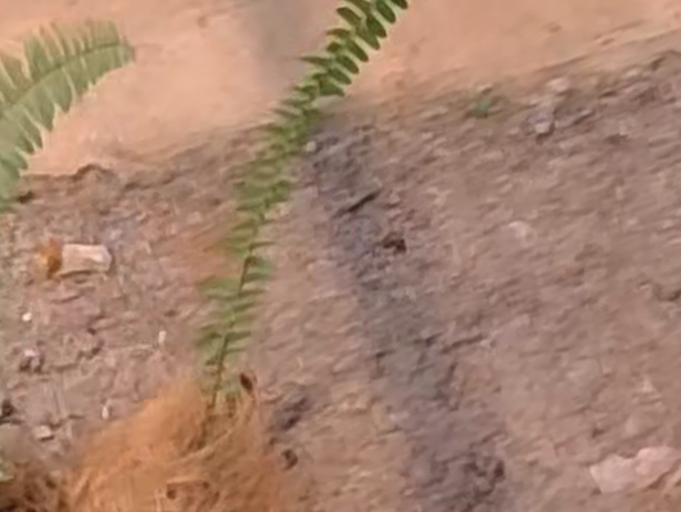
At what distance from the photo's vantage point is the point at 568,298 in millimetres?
697

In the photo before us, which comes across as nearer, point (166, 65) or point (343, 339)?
point (343, 339)

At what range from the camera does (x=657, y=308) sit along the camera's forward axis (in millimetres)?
702

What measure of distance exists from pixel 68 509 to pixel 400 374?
0.215m

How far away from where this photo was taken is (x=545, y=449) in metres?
0.653

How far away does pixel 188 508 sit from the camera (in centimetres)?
51.8

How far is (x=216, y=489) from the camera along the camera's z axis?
0.522 m

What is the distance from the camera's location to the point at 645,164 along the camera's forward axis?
29.44 inches

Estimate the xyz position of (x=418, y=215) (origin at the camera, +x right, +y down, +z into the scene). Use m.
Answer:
(0.050, -0.026, 0.723)

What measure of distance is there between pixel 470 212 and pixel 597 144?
4.07 inches

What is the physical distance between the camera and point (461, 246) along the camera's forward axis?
71.4 cm

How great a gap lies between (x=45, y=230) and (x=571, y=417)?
343 millimetres

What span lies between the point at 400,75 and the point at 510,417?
0.240 m

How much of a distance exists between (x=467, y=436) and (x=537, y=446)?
4.2 centimetres

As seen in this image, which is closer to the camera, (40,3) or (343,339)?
(343,339)

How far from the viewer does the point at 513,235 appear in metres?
0.719

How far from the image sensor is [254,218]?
1.566ft

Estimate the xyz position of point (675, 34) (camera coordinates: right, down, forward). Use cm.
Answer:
(23.8, -15.7, 80.2)

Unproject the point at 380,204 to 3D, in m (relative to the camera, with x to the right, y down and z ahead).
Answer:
(0.026, -0.033, 0.724)

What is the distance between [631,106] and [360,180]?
0.653 feet
